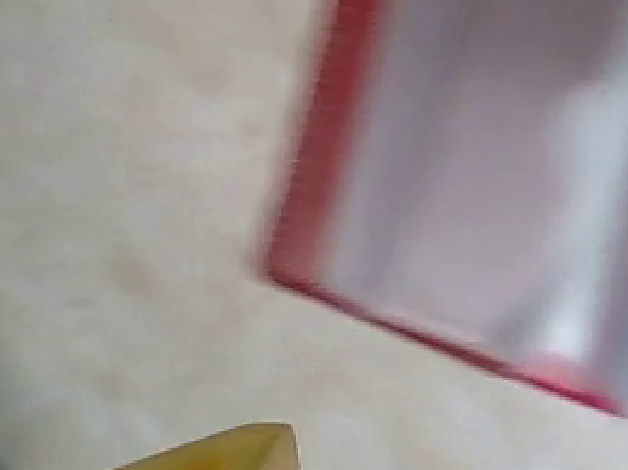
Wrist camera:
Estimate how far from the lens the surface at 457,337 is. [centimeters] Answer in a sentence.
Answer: The estimated depth of the surface at 457,337 from the camera is 19.4 centimeters.
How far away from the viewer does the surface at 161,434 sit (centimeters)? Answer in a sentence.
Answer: The surface at 161,434 appears at a camera distance of 30.2 centimeters.
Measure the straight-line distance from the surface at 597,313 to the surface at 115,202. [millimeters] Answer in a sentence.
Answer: The segment joining the surface at 597,313 and the surface at 115,202 has a length of 171 millimeters.
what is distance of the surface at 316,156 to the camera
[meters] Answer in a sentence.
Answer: From the lens, the surface at 316,156 is about 0.201 meters away.
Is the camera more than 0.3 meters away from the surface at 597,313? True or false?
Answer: false
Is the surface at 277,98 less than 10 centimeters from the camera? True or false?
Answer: false
